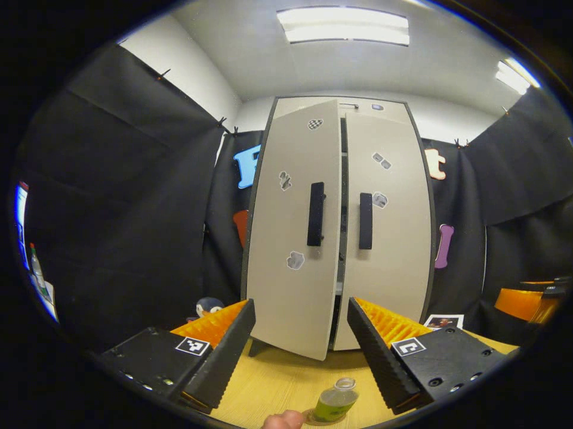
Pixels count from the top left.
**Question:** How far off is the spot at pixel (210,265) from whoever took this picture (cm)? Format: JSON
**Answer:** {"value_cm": 105.6}

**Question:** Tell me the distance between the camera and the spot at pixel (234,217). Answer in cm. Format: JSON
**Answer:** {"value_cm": 114.6}

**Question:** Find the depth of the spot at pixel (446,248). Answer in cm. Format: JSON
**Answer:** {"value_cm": 74.2}

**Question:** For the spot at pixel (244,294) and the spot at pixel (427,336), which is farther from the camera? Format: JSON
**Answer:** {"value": "spot at pixel (244,294)"}

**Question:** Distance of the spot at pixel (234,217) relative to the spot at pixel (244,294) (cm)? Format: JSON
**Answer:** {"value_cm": 75.1}

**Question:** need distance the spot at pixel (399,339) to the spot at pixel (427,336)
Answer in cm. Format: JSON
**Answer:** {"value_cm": 1.7}

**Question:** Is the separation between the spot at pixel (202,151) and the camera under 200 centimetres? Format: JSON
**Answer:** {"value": true}

